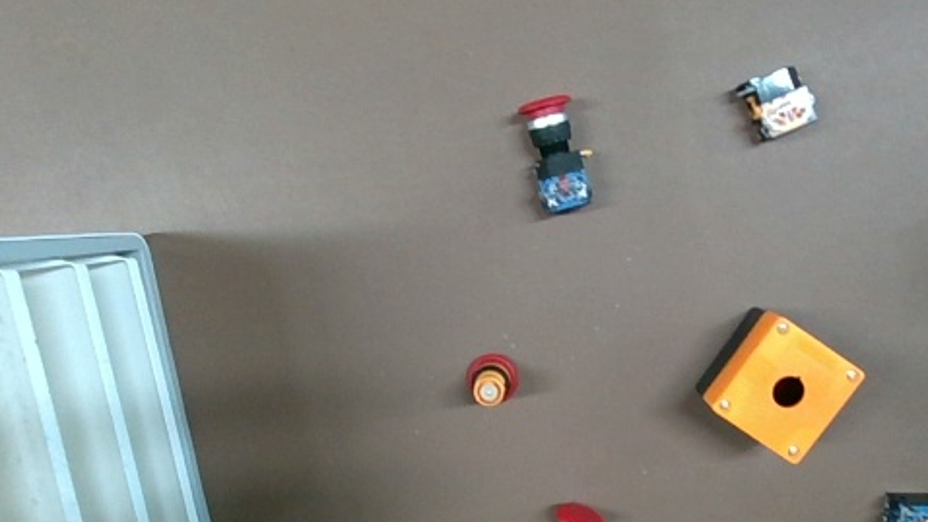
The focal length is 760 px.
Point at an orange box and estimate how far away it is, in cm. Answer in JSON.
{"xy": [777, 381], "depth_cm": 50.0}
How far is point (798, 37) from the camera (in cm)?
52.1
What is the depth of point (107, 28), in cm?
54.3
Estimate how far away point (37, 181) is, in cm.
56.5
